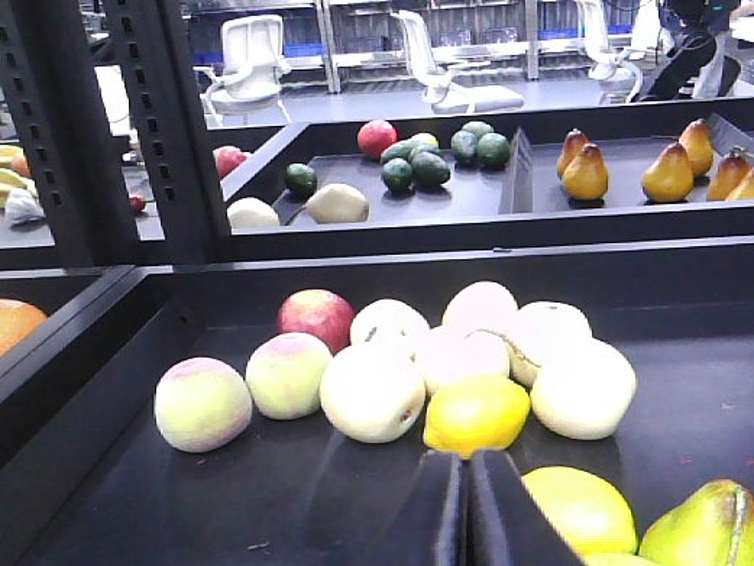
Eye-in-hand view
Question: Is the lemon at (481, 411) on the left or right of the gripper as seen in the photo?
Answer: In the photo, the lemon at (481, 411) is found to the right of the gripper.

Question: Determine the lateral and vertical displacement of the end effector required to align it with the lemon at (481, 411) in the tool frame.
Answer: The in-plane displacement from the gripper axis to the lemon at (481, 411) amounts to 0.02 metres right and 0.19 metres down.

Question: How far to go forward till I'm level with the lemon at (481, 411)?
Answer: Along the tool axis, the lemon at (481, 411) sits beyond the tool tip by 0.38 metres.

